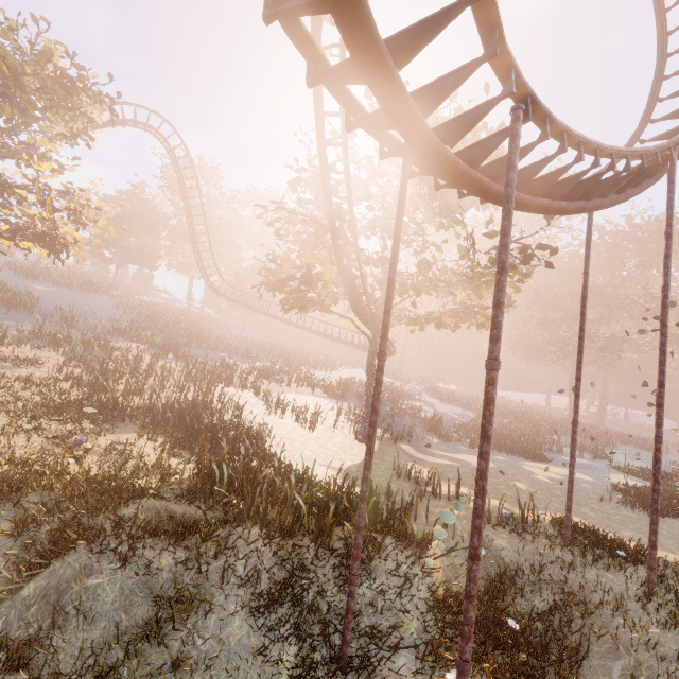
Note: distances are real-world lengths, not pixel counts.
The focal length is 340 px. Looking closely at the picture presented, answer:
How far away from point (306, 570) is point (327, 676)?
1.96m

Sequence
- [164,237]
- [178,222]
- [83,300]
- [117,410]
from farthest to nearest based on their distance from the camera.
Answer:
[164,237]
[178,222]
[83,300]
[117,410]

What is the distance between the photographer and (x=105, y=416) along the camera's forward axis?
14.0 m

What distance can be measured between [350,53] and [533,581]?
11777mm

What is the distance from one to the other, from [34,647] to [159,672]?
7.28ft

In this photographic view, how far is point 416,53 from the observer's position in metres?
3.88

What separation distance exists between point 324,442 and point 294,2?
17.0m

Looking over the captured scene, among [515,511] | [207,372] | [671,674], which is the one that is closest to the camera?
[671,674]

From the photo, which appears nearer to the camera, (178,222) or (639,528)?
(639,528)

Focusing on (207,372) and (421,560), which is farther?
(207,372)

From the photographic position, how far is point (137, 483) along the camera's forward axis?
374 inches

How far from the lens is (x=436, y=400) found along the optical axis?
134ft

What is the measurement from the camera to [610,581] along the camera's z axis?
28.2ft

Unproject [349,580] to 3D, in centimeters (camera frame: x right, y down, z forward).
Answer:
(18, 428, 602)

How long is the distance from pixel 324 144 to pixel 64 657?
15094 millimetres

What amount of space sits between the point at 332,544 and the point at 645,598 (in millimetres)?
7427

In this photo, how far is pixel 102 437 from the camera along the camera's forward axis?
13.1 metres

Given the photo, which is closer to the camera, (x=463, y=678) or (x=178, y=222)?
(x=463, y=678)

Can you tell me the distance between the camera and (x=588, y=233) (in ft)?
36.7

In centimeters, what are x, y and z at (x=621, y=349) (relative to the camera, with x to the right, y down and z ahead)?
(3791, 136, 4569)

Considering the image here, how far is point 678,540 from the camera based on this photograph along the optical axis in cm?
1274

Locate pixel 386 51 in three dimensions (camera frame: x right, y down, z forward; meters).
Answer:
(0.51, -3.12, 3.67)

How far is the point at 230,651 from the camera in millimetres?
5789
